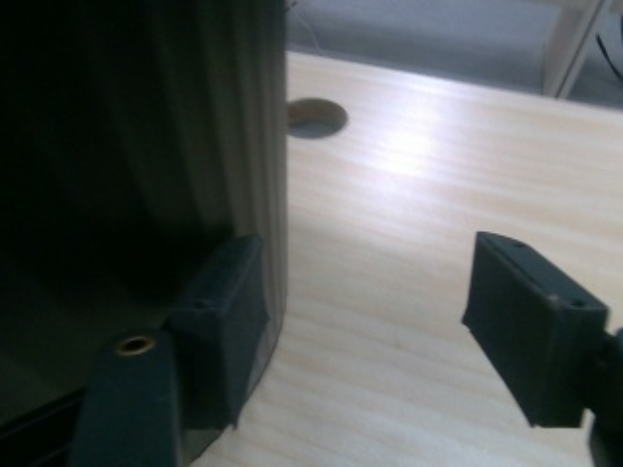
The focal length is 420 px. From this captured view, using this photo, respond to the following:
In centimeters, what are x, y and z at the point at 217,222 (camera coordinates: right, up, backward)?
(-2.0, 0.2, -9.2)

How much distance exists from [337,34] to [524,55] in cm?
77.7

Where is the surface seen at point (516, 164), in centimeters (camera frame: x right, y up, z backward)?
(12.9, 4.3, -26.0)

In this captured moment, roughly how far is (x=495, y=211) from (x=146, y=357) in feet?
0.71

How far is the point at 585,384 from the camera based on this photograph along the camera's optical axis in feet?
0.23

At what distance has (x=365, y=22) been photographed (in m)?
1.88

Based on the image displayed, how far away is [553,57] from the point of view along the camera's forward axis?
57.59 inches

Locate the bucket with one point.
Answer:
[102,146]

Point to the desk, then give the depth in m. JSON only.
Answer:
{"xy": [462, 176], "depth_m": 0.253}

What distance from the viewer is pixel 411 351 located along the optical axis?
0.18 m

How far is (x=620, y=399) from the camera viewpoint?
6.0 centimetres

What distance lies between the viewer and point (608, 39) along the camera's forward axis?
1.69 metres

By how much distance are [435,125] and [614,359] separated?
0.804 feet

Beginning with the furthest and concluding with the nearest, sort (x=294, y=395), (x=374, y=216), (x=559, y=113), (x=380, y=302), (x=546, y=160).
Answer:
(x=559, y=113) → (x=546, y=160) → (x=374, y=216) → (x=380, y=302) → (x=294, y=395)

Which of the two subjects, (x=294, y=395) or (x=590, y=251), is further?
(x=590, y=251)

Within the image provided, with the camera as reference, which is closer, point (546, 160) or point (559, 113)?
point (546, 160)

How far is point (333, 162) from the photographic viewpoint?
0.26m

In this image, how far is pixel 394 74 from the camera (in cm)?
33.0

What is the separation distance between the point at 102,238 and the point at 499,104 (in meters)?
0.30
